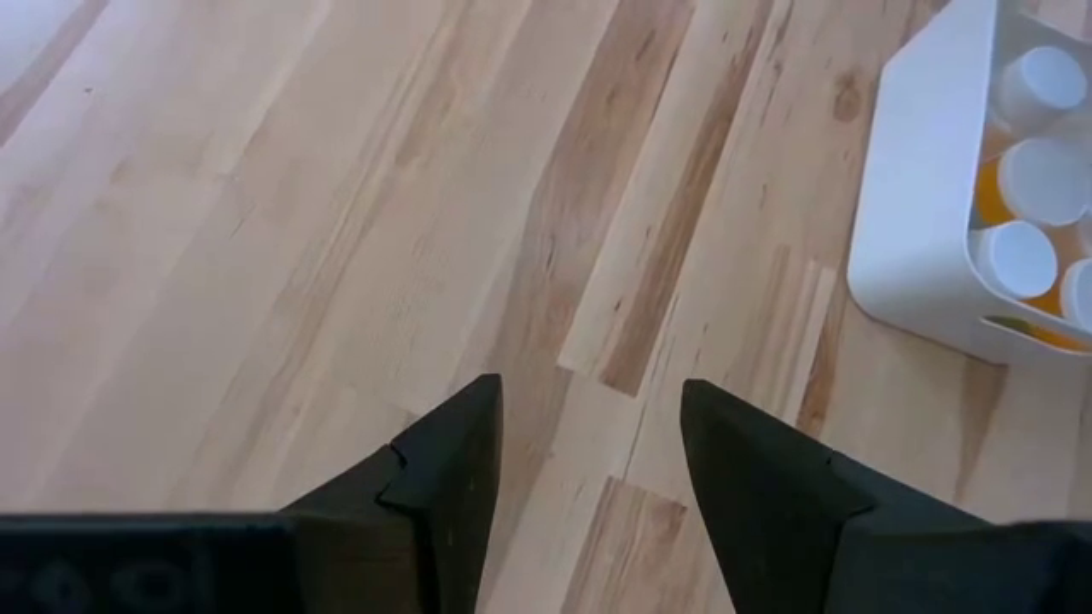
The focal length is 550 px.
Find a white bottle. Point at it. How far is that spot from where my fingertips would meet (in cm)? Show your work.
Where the fingertips would meet: at (601, 408), depth ≈ 11.0 cm
White bottle: at (1041, 87), depth ≈ 26.8 cm
Ahead = object depth − fingertip depth = 26.8 − 11.0 = 15.8 cm
Right of the fingertips ≈ 23.1 cm
Down from the fingertips ≈ -12.9 cm
Straight-line distance = √(ahead² + right² + down²) = √(15.8² + 23.1² + (-12.9)²) = 30.8 cm
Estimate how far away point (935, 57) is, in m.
0.31
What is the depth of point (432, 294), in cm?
27.0
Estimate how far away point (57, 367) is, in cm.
23.3
